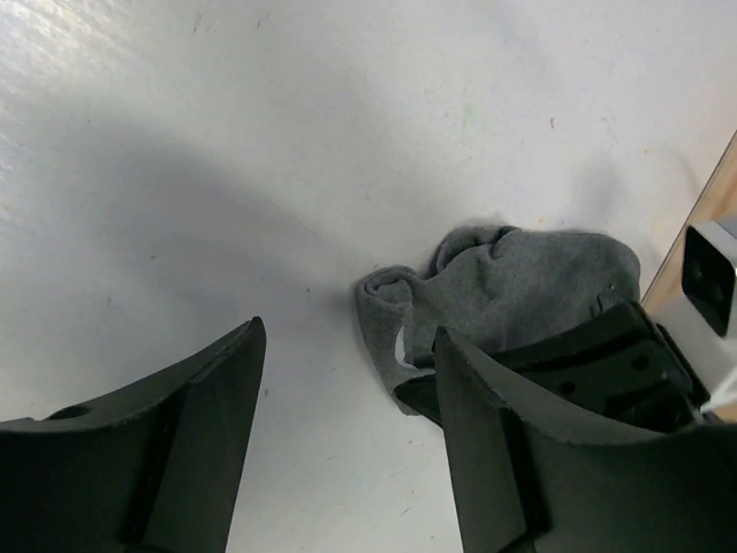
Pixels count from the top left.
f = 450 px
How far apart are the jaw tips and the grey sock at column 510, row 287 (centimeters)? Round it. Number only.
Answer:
14
